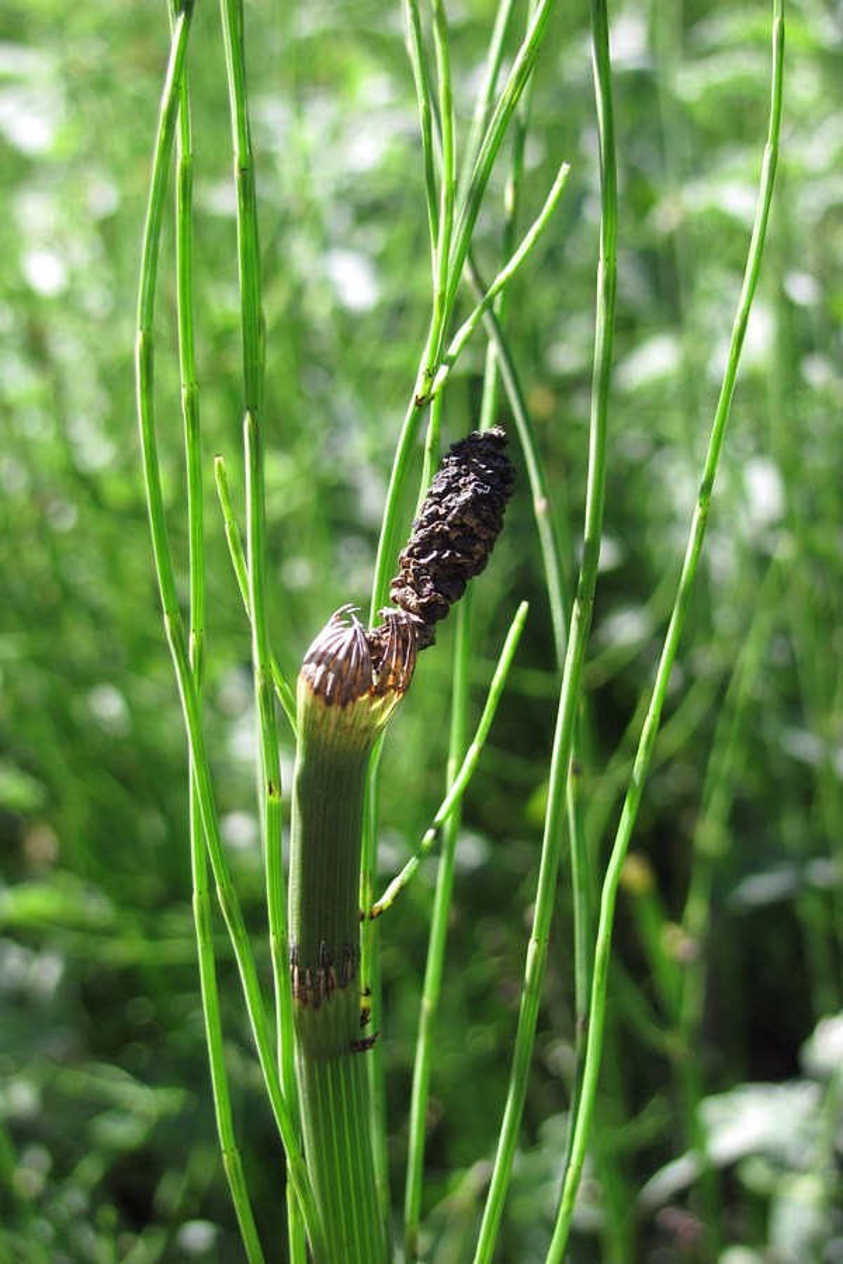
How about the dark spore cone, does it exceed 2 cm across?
No
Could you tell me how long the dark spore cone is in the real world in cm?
Approximately 2.6 cm
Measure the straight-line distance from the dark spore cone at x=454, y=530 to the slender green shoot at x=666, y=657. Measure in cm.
Approximately 2.9 cm
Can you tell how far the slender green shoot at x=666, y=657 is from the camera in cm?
Approximately 22.3 cm
